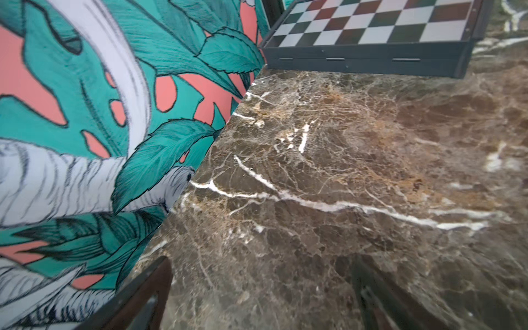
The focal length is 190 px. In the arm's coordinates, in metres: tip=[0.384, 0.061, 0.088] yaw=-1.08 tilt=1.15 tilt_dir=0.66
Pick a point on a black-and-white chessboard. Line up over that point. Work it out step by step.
Black-and-white chessboard: pixel (371, 22)
Where the gripper would land: (292, 281)
Error right in the image ≈ 0.133 m
Error up in the image ≈ 0.235 m
Image right, in the arm's axes = (cos(yaw), sin(yaw)) = (cos(-1.08), sin(-1.08)) = (0.471, -0.882)
Image up, in the arm's axes = (-sin(yaw), cos(yaw)) = (0.882, 0.471)
Move = error right * image right + error up * image up = 0.133 * (0.471, -0.882) + 0.235 * (0.882, 0.471) = (0.270, -0.007) m
New position = tip + move = (0.384, 0.061) + (0.270, -0.007) = (0.654, 0.054) m
Distance to move = sqrt(0.270^2 + (-0.007)^2) = 0.270 m
Lined up before the move (within 0.02 m)? 0.270 >= 0.02, so no
